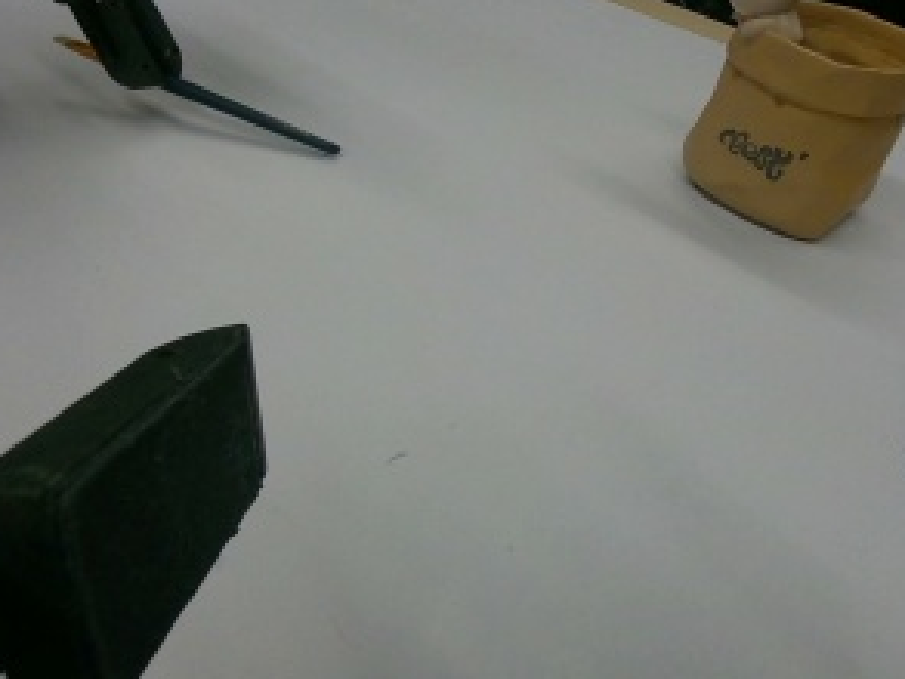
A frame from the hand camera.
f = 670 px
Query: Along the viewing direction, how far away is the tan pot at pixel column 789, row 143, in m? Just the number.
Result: 0.264
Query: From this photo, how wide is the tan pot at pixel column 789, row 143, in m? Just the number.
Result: 0.072
